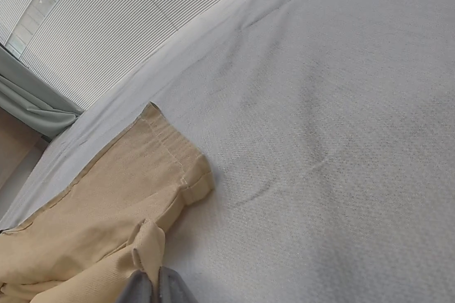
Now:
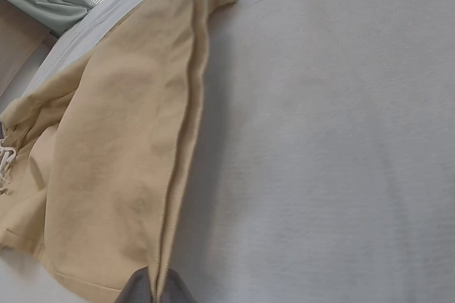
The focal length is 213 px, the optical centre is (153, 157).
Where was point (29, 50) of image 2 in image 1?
[20, 155]
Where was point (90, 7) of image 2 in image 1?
[79, 113]
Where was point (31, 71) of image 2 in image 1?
[22, 177]
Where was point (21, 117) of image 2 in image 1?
out of view
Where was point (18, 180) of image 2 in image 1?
out of view
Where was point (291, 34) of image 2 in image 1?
out of view
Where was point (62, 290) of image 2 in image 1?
out of view
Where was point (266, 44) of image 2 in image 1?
out of view
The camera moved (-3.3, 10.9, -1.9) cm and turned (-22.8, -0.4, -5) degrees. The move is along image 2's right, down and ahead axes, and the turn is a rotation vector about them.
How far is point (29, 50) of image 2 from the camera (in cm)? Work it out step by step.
Match in image 1: (20, 155)
Lens distortion: too large to triangulate
Estimated depth ≈ 105.3 cm
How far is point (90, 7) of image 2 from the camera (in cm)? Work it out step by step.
Match in image 1: (79, 113)
Lens distortion: too large to triangulate
Estimated depth ≈ 104.7 cm
